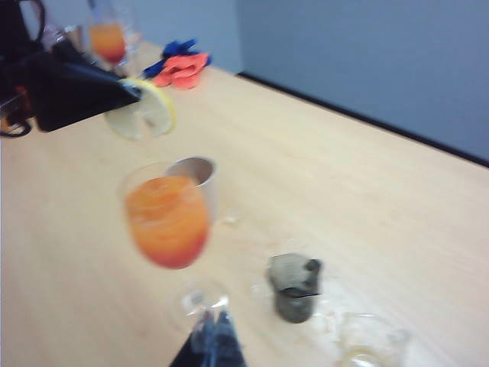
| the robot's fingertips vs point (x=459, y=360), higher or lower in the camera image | Higher. |
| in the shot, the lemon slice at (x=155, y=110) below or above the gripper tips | Above. |
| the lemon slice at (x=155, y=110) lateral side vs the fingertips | Left. |
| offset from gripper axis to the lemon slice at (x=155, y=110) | 0.076 m left, 0.022 m down. |
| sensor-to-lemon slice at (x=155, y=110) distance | 0.300 m. |
